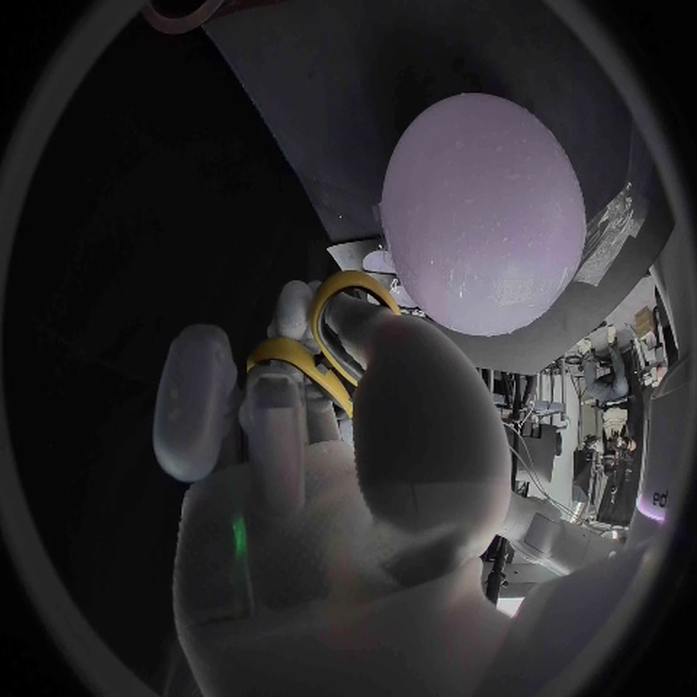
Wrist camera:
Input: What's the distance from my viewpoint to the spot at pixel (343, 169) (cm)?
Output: Its depth is about 21.0 centimetres.
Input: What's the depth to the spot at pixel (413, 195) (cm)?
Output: Estimated at 10.9 centimetres.
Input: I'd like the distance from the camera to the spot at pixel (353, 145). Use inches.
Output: Close to 7.2 inches.
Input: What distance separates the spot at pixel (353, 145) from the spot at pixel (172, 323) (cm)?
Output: Looks like 43.6 centimetres.
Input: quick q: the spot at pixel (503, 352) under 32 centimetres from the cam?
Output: no
